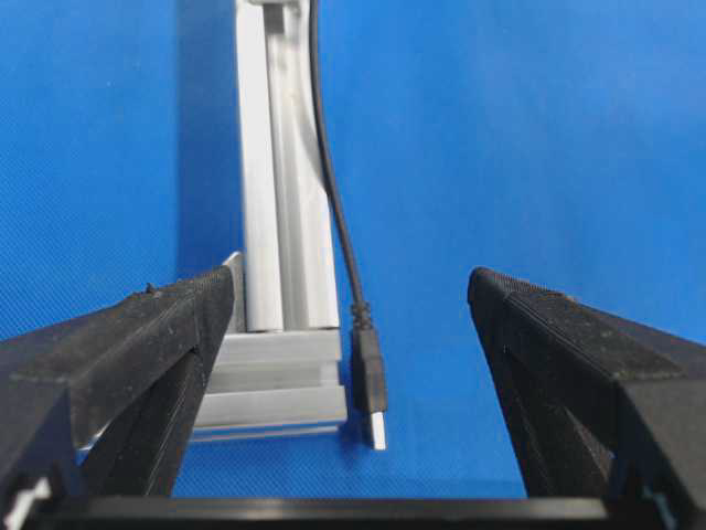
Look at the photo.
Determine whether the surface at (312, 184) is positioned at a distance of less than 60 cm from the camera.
Yes
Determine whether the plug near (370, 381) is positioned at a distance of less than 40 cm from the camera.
Yes
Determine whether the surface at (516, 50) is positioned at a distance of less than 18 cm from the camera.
No
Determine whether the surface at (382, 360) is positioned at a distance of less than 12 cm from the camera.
No
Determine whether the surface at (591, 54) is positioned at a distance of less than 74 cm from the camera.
Yes
